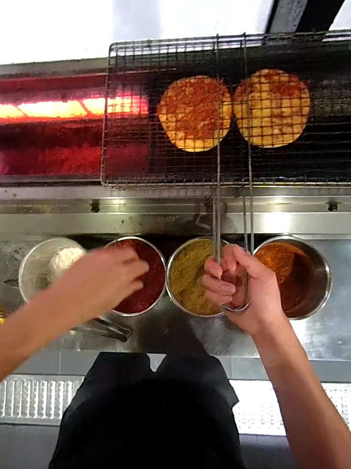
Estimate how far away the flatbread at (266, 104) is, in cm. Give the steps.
Edge pixels: (271, 69), (271, 148)
Actual size ≈ 11.7 cm
Apparent size = 148 - 69 = 79 px
Focal length ≈ 250 px
Distance from the camera = focal length × actual size / apparent size = 250 × 11.7 / 79 = 37.0 cm
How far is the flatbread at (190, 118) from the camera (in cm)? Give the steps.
Edge pixels: (194, 76), (194, 152)
Actual size ≈ 11.5 cm
Apparent size = 152 - 76 = 76 px
Distance from the camera = focal length × actual size / apparent size = 250 × 11.5 / 76 = 37.8 cm
